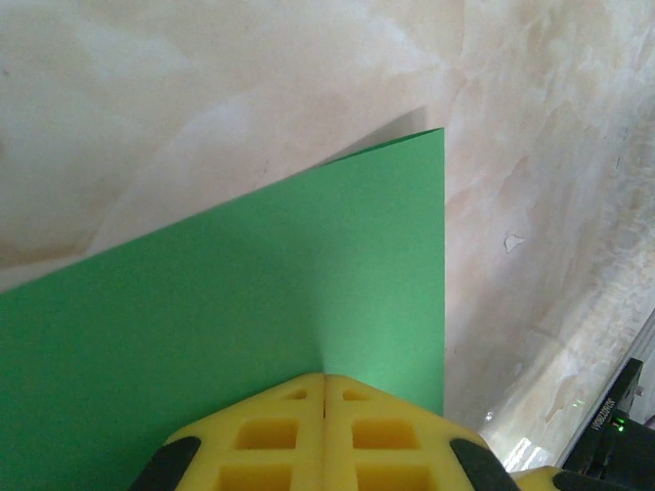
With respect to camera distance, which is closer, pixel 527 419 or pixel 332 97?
pixel 332 97

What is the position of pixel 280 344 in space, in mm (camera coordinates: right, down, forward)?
(-8, 19, 82)

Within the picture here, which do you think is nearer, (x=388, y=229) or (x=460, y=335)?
(x=388, y=229)

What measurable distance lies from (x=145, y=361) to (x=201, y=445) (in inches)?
0.63

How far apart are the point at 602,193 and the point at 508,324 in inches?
3.89

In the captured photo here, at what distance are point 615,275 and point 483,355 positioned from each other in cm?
18.0

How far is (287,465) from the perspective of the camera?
0.194 feet

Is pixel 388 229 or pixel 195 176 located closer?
pixel 195 176

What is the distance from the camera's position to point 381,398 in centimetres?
7.9

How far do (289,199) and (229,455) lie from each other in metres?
0.043

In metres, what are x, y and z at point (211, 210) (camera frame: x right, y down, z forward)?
(-0.018, -0.006, 0.065)

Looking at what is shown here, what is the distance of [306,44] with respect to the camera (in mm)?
70

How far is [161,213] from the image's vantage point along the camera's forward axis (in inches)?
2.38

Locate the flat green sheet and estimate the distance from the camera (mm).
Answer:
(257,277), 74 mm

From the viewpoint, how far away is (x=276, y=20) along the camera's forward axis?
2.55 inches

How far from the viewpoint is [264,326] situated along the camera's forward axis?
0.078 meters

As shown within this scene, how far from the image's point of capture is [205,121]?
0.061m

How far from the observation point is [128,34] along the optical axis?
2.04 inches
